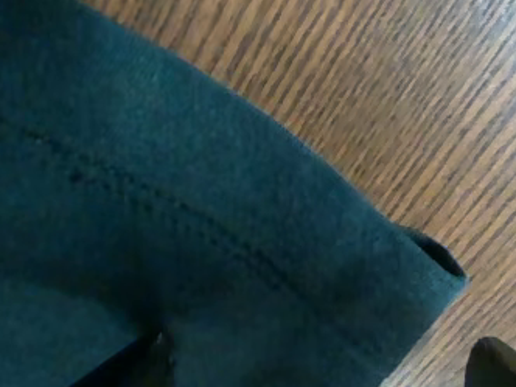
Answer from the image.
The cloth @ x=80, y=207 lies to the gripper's left.
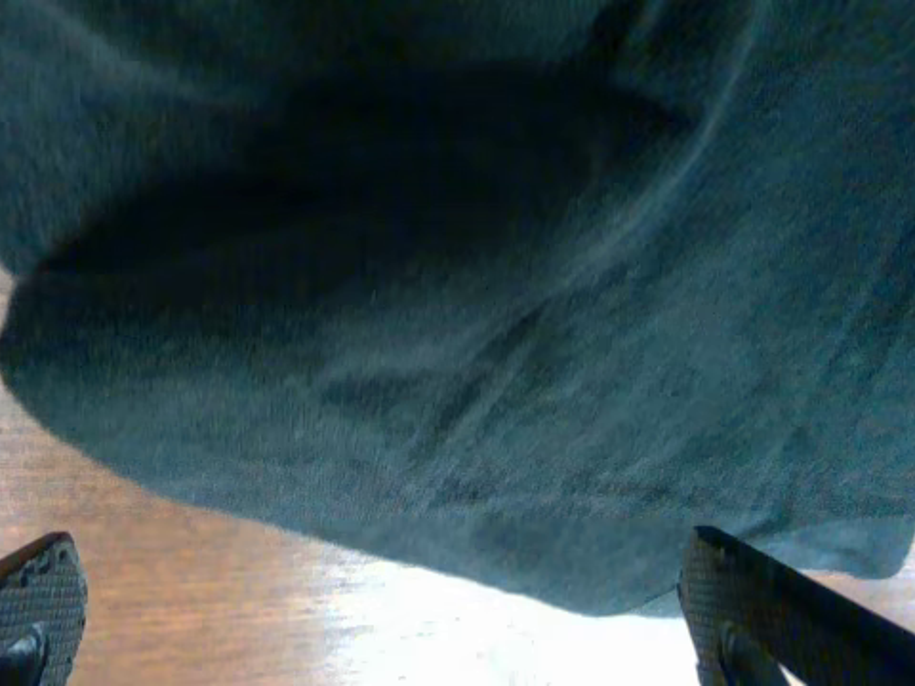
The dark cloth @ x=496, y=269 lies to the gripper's right.
